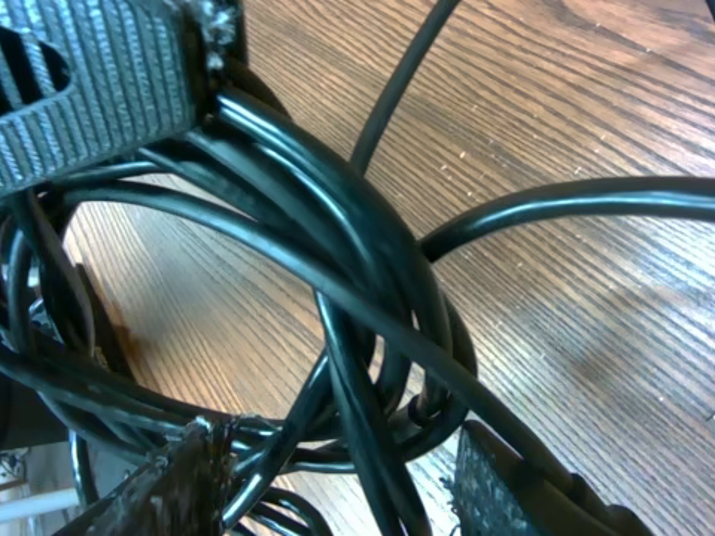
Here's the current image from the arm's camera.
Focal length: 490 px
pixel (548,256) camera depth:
0.202m
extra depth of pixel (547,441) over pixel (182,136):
0.130m
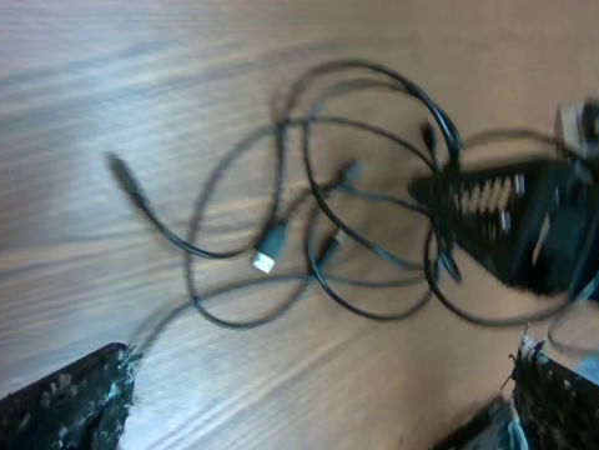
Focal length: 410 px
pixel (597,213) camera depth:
0.200m
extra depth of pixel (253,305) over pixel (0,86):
0.100m
